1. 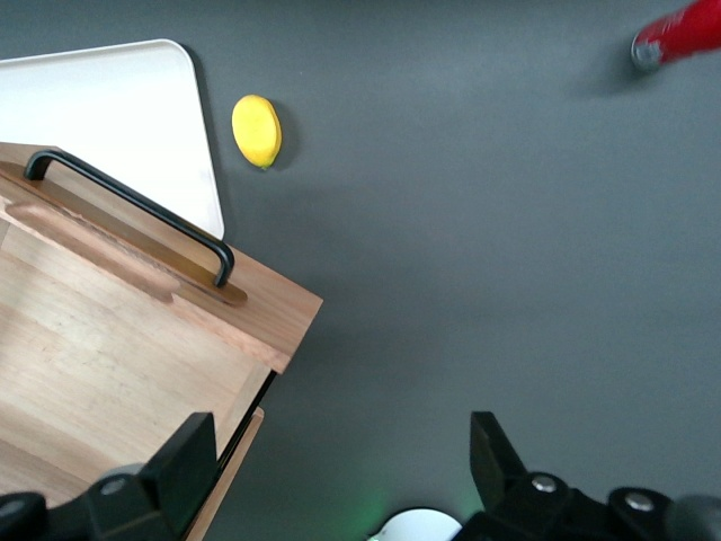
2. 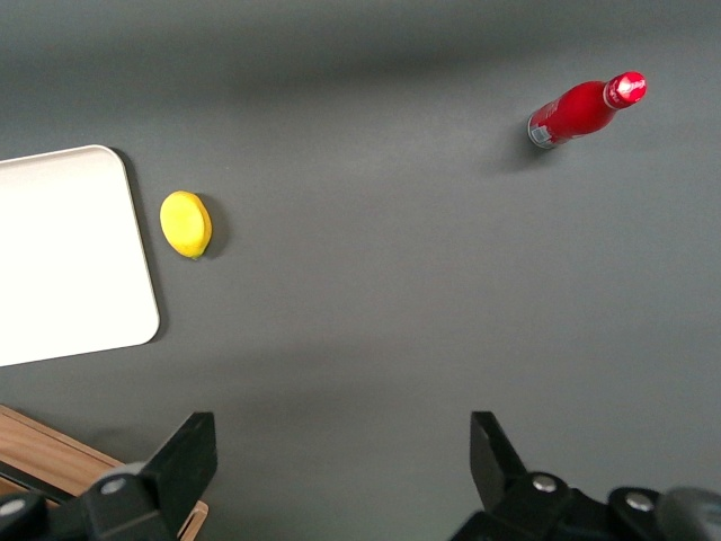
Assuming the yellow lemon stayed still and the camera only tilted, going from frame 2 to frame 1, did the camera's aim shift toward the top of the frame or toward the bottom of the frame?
Toward the bottom of the frame
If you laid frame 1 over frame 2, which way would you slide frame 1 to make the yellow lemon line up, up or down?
Down
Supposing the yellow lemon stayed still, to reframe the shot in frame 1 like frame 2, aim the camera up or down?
Up
